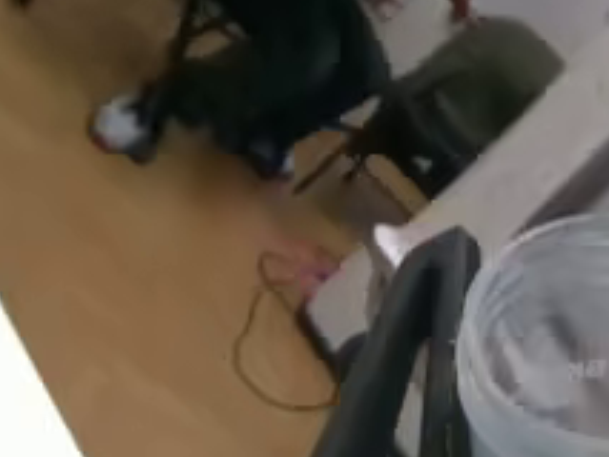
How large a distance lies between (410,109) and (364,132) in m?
0.218

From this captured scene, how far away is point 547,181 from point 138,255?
863 millimetres

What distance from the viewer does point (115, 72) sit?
266.0cm

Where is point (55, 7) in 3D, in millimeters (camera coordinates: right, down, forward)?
(-631, -580, 2731)

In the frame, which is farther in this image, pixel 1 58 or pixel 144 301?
pixel 1 58

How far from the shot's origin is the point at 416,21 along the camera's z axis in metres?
3.401

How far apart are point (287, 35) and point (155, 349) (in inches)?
31.50

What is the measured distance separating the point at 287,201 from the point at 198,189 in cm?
35.9

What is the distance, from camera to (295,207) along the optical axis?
2726mm

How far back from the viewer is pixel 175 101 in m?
2.293

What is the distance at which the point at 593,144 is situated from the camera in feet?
6.143

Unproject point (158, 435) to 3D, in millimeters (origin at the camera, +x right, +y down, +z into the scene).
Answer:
(-236, 351, 1631)

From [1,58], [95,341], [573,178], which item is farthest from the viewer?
[1,58]

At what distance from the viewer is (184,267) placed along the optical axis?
2.109 m

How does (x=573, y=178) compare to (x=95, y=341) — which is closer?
(x=95, y=341)

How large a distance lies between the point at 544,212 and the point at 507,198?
9.1cm

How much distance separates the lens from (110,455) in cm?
152.7

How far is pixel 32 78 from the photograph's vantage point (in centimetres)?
234.6

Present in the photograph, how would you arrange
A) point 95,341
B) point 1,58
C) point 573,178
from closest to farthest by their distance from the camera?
point 95,341 < point 573,178 < point 1,58

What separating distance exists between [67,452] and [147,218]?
174.6 centimetres

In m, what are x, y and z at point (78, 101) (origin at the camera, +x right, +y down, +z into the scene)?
(-0.510, -0.293, 2.400)

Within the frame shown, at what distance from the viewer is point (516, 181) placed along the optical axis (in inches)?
77.90
